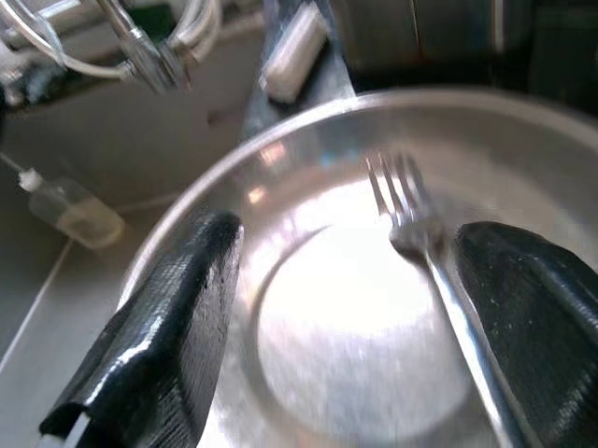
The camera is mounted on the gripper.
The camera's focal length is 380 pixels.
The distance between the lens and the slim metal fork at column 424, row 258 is 0.152 m.
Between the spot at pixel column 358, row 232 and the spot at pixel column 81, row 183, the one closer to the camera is the spot at pixel column 358, row 232.
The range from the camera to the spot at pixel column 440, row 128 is 0.160 m.
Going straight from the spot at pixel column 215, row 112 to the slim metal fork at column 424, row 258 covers 0.416 m.
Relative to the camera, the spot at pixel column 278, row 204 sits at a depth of 0.187 m.
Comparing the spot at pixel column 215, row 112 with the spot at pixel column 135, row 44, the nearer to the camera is the spot at pixel column 135, row 44.
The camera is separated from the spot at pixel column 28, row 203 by 0.610 m.
